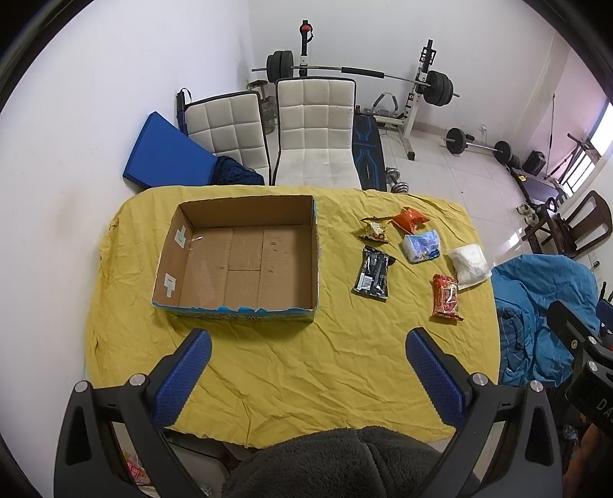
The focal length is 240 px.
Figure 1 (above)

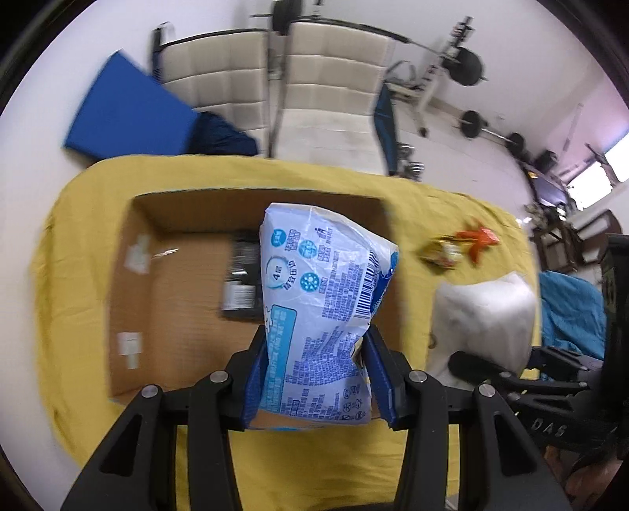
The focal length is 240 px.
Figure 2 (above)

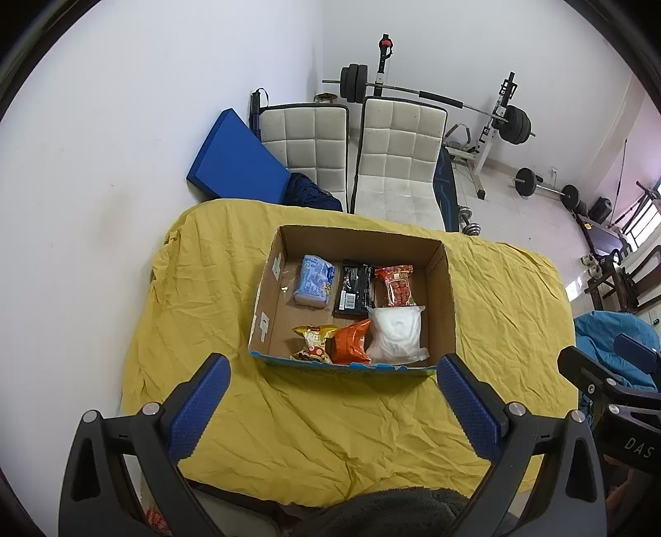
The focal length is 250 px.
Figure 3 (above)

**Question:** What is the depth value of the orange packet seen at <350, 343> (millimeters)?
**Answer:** 422

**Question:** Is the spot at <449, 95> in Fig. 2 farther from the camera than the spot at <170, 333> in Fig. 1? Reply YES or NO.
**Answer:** YES

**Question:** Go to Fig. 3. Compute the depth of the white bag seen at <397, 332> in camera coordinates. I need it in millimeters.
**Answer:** 423

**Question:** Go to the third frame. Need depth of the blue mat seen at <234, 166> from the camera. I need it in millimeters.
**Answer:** 712

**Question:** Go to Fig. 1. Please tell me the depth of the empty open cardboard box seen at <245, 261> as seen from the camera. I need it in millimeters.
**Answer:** 540

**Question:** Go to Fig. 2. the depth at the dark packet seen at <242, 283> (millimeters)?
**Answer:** 311

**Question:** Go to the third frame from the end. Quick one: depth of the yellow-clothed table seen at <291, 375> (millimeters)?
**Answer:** 429

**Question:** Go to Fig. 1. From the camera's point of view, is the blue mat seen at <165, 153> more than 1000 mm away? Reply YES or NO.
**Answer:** NO

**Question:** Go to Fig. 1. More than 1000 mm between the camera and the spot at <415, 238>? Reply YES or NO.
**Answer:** NO

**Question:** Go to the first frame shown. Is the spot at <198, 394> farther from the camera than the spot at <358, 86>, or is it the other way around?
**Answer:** spot at <358, 86>

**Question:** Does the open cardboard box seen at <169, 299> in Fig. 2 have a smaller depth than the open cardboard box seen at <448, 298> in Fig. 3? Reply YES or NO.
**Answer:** YES

